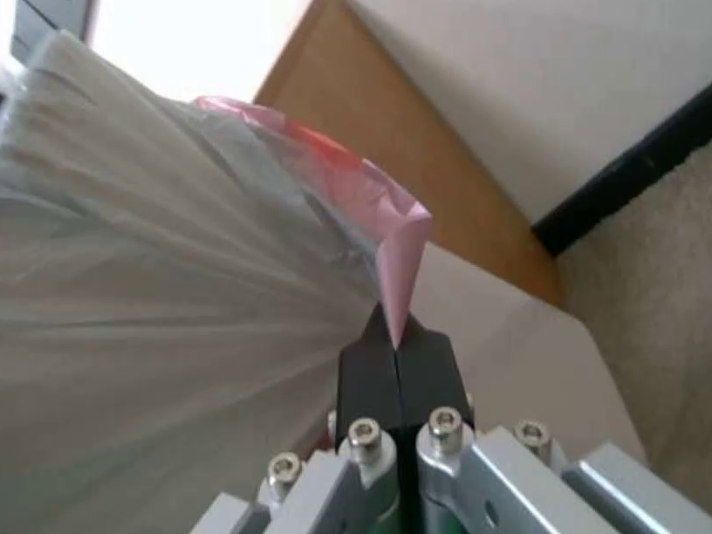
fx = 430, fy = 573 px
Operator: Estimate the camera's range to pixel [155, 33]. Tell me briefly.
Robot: Depth: 585 mm.
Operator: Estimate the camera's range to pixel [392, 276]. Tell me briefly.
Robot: Depth: 130 mm.
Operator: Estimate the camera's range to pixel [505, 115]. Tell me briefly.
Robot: Depth: 537 mm.
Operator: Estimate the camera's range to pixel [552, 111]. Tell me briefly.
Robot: Depth: 522 mm.
